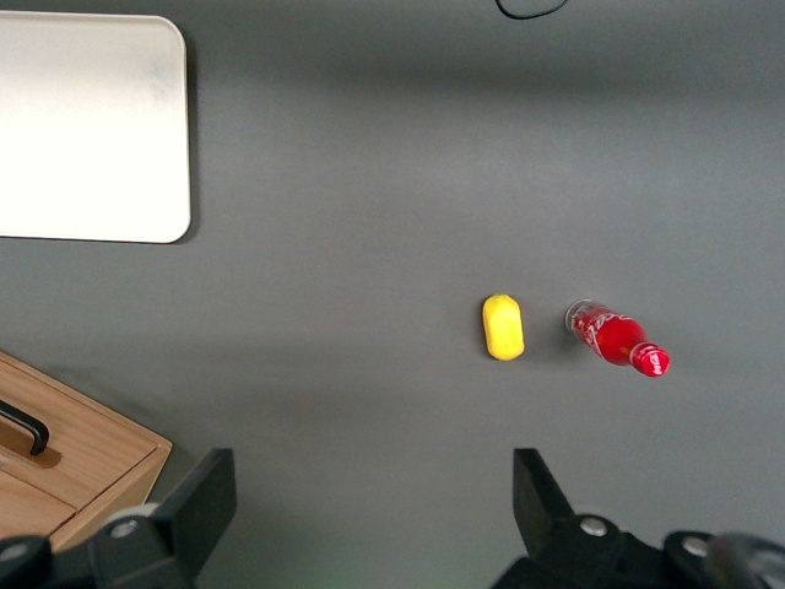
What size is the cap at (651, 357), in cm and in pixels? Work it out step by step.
Actual size ≈ 2.8 cm
Edges: (643, 374), (657, 345)
Size in the image = √((657 − 643)² + (374 − 345)²) = 32 px
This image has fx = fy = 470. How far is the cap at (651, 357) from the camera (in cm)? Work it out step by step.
Depth = focal length × actual size / size in the image = 470 × 2.8 / 32 = 41.1 cm
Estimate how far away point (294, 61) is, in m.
0.560
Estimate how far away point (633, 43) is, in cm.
54.6
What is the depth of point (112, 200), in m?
0.591
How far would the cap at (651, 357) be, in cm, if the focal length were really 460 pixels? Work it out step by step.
Depth = focal length × actual size / size in the image = 460 × 2.8 / 32 = 40.2 cm
